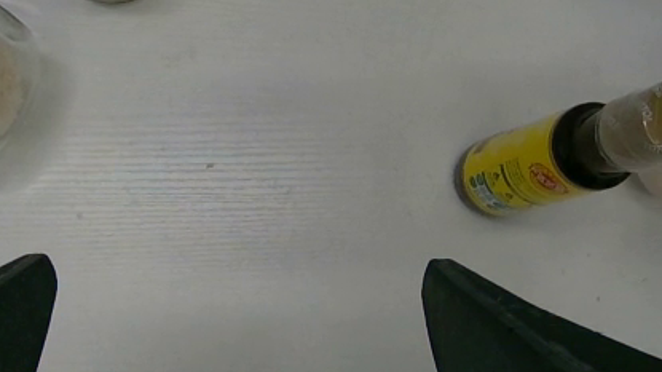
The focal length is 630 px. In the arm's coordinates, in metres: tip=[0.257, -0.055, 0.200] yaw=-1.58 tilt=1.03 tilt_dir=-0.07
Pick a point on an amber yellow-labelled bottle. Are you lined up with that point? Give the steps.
Amber yellow-labelled bottle: at (584, 149)
Spot straight below the gripper: (217, 281)
Offset right in the image ≈ 0.137 m
Offset up in the image ≈ 0.049 m
Image right, in the arm's axes = (cos(yaw), sin(yaw)) = (cos(-1.58), sin(-1.58)) = (-0.009, -1.000)
Image up, in the arm's axes = (-sin(yaw), cos(yaw)) = (1.000, -0.009)
Move = offset right * image right + offset up * image up = 0.137 * (-0.009, -1.000) + 0.049 * (1.000, -0.009) = (0.048, -0.137) m
Goal = tip + move = (0.257, -0.055) + (0.048, -0.137) = (0.305, -0.192) m
Length of the move = sqrt(0.048^2 + (-0.137)^2) = 0.145 m
Lined up (within 0.02 m)? 0.145 >= 0.02, so no
